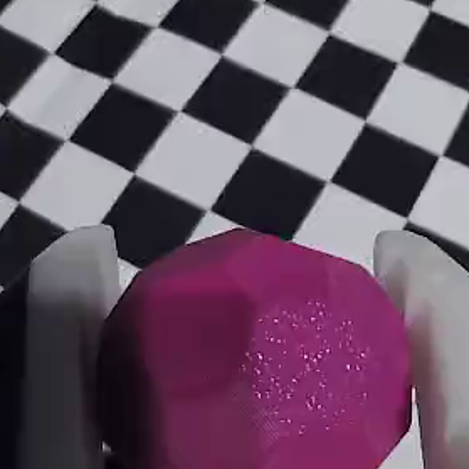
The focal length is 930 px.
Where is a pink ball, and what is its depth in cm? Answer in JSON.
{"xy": [256, 370], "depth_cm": 8.2}
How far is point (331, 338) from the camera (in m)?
0.086
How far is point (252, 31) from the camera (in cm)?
24.0
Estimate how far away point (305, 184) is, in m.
0.214
